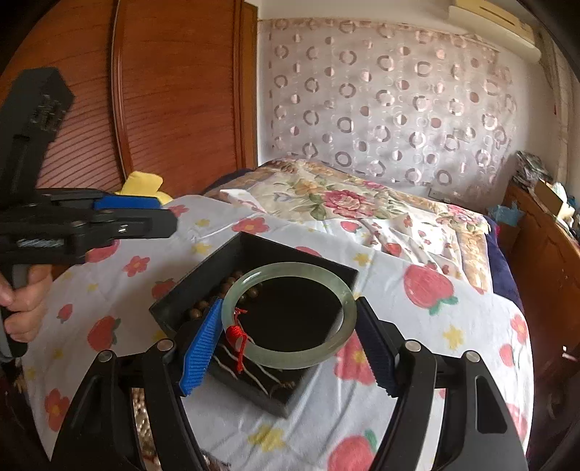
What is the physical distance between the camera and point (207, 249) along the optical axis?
0.296 m

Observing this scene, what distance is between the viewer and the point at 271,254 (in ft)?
0.719

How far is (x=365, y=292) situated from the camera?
23.8 centimetres

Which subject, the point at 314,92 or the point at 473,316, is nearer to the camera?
the point at 473,316

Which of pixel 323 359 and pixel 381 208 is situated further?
pixel 381 208

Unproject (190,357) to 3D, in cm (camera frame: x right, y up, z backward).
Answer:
(-3.6, -4.1, -6.8)

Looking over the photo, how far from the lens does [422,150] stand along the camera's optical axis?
1496 mm

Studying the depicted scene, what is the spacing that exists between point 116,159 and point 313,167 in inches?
41.22

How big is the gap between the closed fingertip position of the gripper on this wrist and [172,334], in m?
0.090

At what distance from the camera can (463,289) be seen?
0.230 m

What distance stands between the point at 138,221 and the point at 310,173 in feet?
3.923

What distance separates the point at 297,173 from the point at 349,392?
1153mm

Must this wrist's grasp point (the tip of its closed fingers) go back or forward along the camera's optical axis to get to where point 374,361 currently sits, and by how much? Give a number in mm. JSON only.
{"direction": "back", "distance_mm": 50}

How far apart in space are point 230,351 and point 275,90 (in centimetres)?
224.6

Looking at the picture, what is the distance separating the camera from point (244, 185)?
103.2 cm

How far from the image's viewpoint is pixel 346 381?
0.157 m

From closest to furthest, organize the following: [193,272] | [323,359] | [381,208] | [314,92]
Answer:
1. [323,359]
2. [193,272]
3. [381,208]
4. [314,92]

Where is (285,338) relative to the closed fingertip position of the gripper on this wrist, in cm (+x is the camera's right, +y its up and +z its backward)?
(-0.5, -4.7, -5.6)

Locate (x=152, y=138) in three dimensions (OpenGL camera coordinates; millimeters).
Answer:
(-557, 430, -713)

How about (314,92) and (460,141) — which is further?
(314,92)

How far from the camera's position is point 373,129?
161.5 centimetres

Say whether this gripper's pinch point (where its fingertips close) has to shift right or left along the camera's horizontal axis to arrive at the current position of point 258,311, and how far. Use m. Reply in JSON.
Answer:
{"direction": "left", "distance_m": 0.031}

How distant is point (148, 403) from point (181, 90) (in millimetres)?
1085

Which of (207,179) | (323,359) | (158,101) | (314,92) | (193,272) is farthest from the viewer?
(314,92)

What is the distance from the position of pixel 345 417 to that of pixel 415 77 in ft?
6.661

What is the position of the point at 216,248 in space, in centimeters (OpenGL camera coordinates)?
(-10.0, -0.6, -29.8)

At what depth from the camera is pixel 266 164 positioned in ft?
4.439
